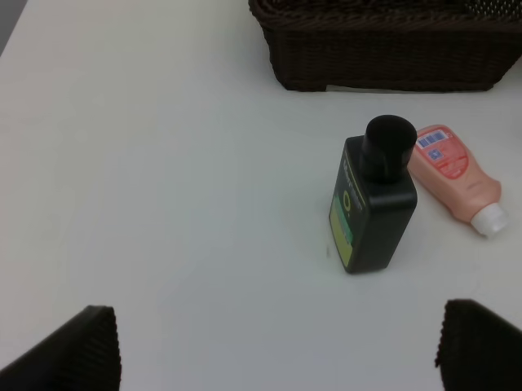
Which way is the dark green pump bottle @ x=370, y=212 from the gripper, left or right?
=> Going by the photo, right.
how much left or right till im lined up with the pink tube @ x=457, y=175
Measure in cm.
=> Roughly 16.5 cm right.
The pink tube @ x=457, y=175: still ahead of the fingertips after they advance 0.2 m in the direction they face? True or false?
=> True.
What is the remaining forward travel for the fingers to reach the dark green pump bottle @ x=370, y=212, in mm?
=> It's 198 mm.
